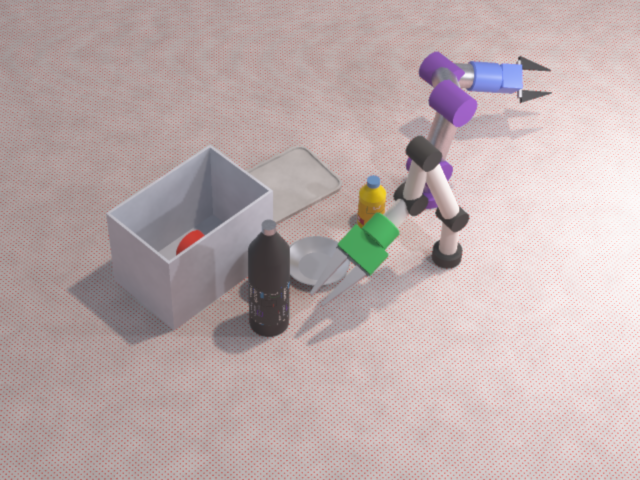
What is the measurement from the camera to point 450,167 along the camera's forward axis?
328.9 centimetres

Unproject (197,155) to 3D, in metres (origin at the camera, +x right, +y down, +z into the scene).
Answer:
(-0.271, -0.187, 3.135)

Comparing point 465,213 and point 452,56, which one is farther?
point 452,56

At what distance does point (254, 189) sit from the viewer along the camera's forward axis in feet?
10.206

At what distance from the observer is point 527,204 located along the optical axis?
3.365 meters

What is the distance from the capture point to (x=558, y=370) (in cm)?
303.6

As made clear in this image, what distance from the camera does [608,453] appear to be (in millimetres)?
2897

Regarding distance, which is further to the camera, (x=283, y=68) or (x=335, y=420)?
(x=283, y=68)

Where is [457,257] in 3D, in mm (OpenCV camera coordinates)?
(310, 40, 3203)

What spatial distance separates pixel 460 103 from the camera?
3.155m

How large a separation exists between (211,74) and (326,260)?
699mm

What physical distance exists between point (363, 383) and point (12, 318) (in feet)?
2.558

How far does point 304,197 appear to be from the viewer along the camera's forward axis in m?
3.358

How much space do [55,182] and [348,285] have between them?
819 mm

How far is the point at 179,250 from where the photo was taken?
10.361 feet

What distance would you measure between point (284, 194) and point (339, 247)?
1.262 feet
